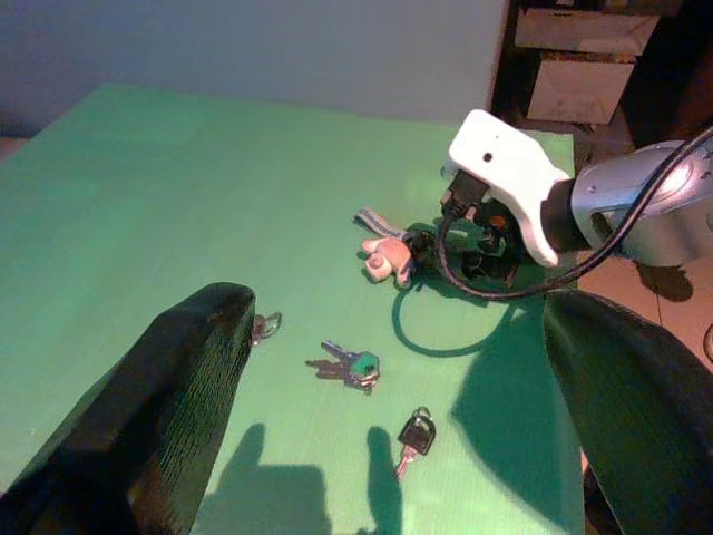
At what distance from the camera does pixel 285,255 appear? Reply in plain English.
Somewhere near 386 mm.
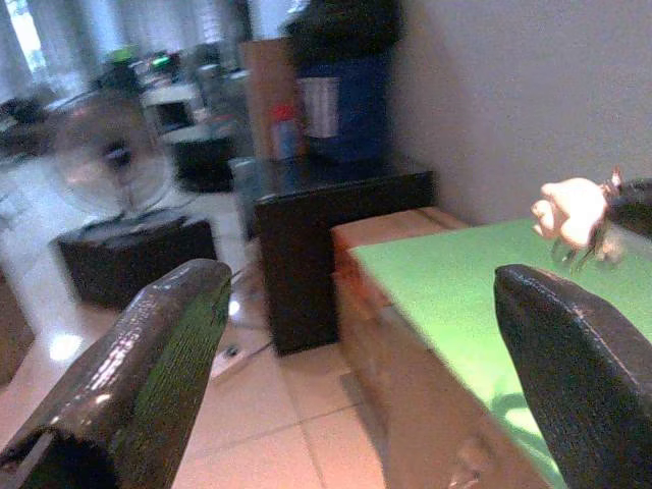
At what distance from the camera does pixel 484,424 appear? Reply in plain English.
Somewhere near 420 mm.
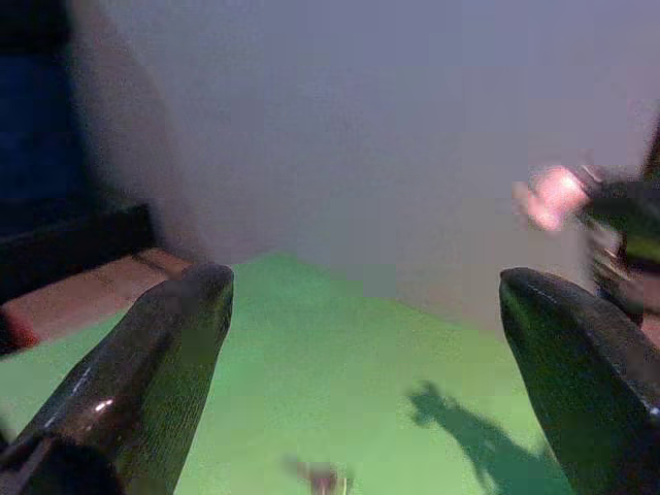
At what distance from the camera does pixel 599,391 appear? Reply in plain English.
Somewhere near 66 mm.
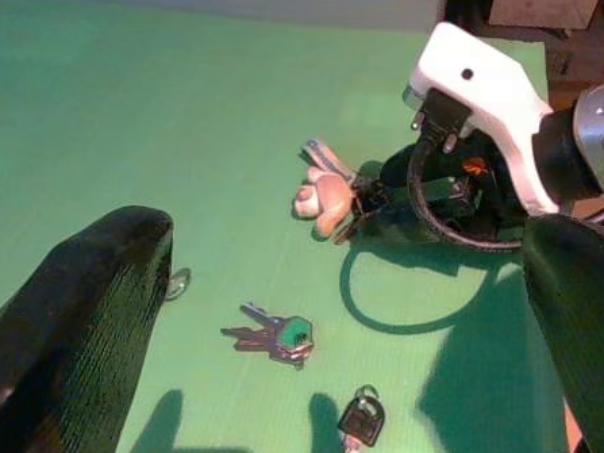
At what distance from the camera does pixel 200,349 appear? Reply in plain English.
Somewhere near 311 mm.
